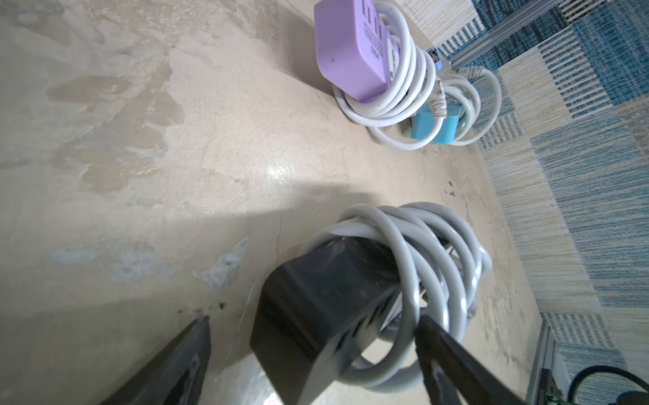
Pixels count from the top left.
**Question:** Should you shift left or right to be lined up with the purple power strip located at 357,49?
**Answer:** right

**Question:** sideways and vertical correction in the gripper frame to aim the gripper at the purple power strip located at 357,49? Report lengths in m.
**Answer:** right by 0.027, up by 0.101

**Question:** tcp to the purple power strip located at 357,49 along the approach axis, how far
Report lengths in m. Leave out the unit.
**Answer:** 0.102

